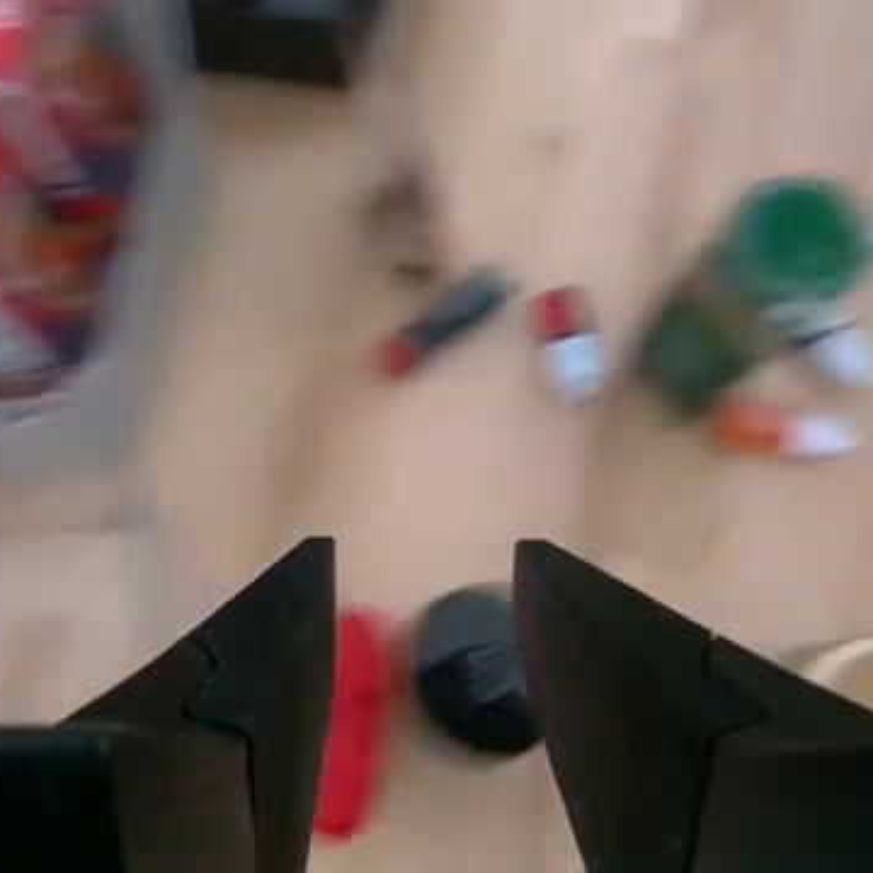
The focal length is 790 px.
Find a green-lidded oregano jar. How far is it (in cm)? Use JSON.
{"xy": [784, 258], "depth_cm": 24.1}
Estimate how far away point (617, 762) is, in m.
0.074
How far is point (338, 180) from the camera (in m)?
0.383
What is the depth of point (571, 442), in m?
0.337
